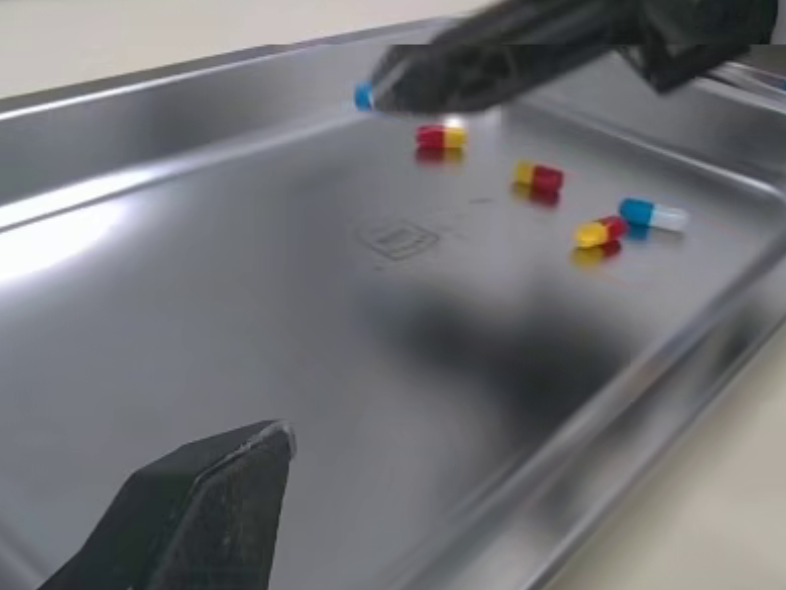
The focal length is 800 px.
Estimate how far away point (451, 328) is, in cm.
20.8
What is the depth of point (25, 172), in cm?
23.4
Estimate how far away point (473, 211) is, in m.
0.263
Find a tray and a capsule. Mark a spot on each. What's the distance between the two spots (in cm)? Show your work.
Tray: at (342, 277), depth ≈ 22.3 cm
Capsule: at (637, 213), depth ≈ 26.4 cm
Gap across the image ≈ 9.3 cm
Depth gap = 26.4 - 22.3 = 4.1 cm
Straight-line distance = √(gap across the image² + depth gap²) = √(9.3² + 4.1²) = 10.2 cm
